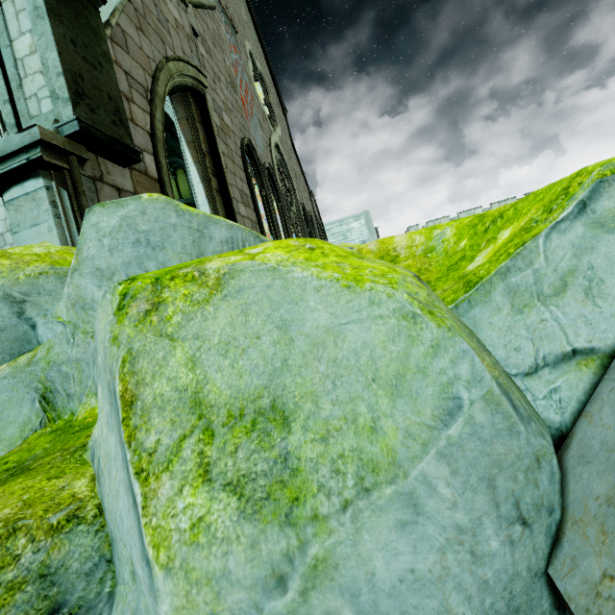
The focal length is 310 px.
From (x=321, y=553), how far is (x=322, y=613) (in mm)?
121

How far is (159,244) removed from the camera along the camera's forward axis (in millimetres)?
2850

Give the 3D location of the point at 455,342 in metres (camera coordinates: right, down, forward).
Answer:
(0.45, 0.11, 0.94)

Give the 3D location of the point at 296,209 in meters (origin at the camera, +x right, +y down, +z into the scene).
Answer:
(-0.65, -5.80, 18.11)

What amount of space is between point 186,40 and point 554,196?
9.53m

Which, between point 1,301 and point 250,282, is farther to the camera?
point 1,301

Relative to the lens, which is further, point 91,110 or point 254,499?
point 91,110

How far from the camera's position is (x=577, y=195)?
1188 mm

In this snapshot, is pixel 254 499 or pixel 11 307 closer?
pixel 254 499

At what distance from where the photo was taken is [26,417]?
2297mm

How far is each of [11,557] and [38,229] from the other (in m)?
3.46

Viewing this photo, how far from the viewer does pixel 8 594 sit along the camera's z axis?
963mm

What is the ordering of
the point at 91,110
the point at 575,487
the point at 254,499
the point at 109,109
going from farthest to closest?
the point at 109,109 > the point at 91,110 > the point at 575,487 > the point at 254,499

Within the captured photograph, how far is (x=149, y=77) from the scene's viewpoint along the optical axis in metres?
5.49

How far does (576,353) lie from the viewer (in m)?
1.17

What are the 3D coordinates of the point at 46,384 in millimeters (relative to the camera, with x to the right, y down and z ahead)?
(-2043, 606, 2408)

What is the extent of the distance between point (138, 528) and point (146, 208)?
9.18ft

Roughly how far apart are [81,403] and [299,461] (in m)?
2.29

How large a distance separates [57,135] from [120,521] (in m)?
3.92

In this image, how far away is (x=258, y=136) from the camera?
41.5ft

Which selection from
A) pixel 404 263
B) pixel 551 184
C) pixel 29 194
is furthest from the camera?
pixel 29 194

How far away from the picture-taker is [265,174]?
1207cm

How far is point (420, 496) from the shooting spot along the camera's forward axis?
0.82 meters
